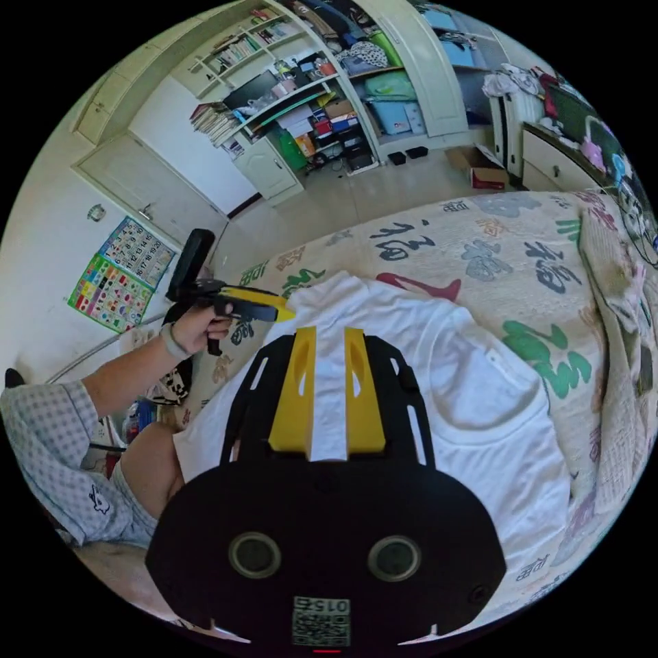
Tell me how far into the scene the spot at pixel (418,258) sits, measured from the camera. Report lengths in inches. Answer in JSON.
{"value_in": 10.8}
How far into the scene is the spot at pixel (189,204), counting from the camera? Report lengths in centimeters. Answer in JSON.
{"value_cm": 163.1}
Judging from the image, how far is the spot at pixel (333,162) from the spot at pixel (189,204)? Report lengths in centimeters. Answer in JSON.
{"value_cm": 175.1}
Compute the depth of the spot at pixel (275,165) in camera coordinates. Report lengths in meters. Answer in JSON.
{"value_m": 1.243}
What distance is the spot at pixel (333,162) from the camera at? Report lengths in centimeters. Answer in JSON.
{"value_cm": 155.2}
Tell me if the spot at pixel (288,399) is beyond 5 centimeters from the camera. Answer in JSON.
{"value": true}
